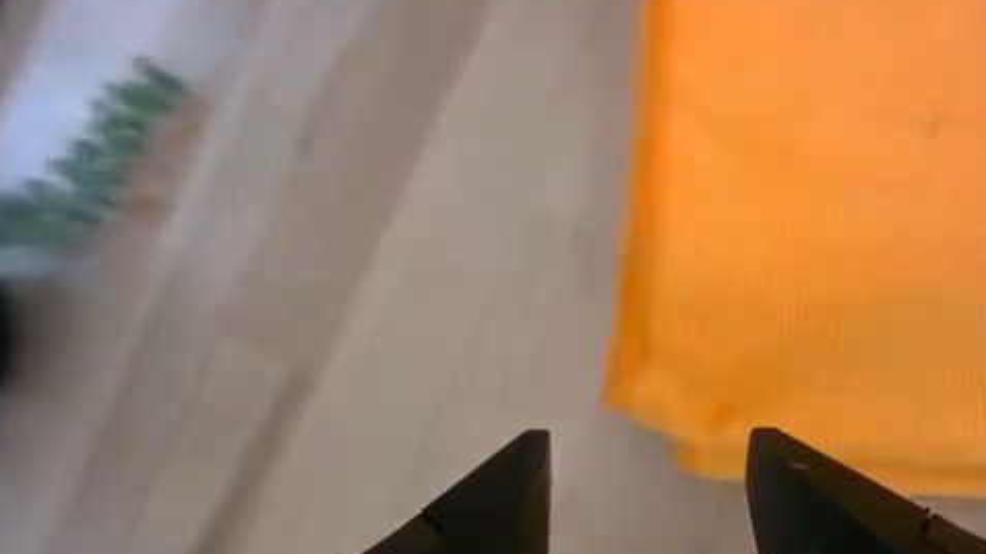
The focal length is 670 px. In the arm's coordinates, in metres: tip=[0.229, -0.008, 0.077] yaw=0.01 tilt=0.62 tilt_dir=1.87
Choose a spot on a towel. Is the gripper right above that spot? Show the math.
Towel: pixel (929, 220)
Spot straight below the gripper: (682, 488)
Error right in the picture ~ 0.075 m
Error up in the picture ~ 0.075 m
Picture right, in the arm's axes = (cos(yaw), sin(yaw)) = (cos(0.01), sin(0.01)) = (1.000, 0.010)
Picture up, in the arm's axes = (-sin(yaw), cos(yaw)) = (-0.010, 1.000)
Move = error right * picture right + error up * picture up = 0.075 * (1.000, 0.010) + 0.075 * (-0.010, 1.000) = (0.074, 0.076) m
Goal = tip + move = (0.229, -0.008) + (0.074, 0.076) = (0.303, 0.068) m
Distance to move = sqrt(0.074**2 + 0.076**2) = 0.106 m
Lined up (within 0.02 m)? 0.106 >= 0.02, so no
